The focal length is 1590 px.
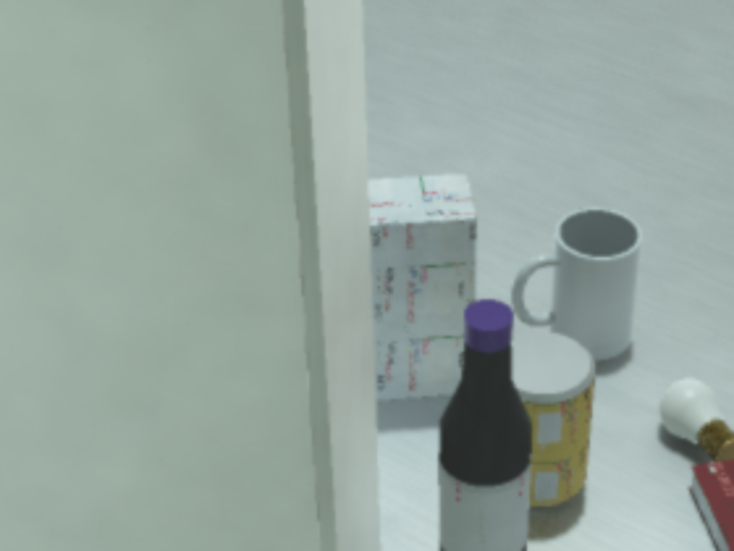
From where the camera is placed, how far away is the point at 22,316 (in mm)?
736

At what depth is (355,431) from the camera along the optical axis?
2.890 ft

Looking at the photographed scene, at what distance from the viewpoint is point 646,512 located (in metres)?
1.129

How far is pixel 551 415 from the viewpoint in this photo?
107.7 cm

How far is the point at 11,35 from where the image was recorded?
64.5cm
